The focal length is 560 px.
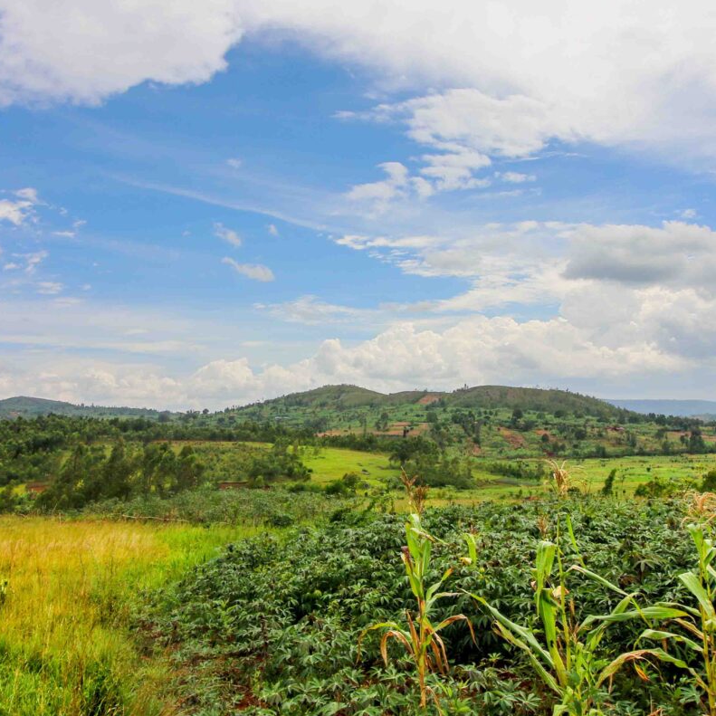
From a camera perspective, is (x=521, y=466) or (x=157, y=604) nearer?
(x=157, y=604)

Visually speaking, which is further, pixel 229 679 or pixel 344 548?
pixel 344 548

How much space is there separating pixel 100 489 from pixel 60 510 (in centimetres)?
819

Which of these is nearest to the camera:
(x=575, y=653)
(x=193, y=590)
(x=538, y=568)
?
(x=538, y=568)

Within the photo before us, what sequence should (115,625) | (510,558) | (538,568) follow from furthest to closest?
(115,625)
(510,558)
(538,568)

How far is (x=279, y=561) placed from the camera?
9.25 metres

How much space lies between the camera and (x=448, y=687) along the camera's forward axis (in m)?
3.90

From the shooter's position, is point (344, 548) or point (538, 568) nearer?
point (538, 568)

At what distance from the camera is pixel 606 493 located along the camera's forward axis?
59.1 feet

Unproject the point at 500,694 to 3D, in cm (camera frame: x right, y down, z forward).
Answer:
(95, 229, 391)

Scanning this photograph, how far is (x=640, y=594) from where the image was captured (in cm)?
508

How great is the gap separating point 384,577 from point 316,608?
96 cm

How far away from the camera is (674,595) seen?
4732mm

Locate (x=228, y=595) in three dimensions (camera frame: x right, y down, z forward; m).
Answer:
(-1.88, 3.43, 7.99)

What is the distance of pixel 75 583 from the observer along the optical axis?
8.27 m

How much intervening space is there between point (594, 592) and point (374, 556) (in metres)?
3.88

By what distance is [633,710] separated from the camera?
3950 millimetres

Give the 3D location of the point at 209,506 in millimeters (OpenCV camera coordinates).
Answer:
(-5338, 5344, 19726)

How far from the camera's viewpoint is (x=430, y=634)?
3.48 metres

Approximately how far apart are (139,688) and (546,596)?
12.3 ft

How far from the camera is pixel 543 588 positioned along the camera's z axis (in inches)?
118

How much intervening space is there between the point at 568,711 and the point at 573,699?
0.43 ft

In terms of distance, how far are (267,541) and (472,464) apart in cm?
6267
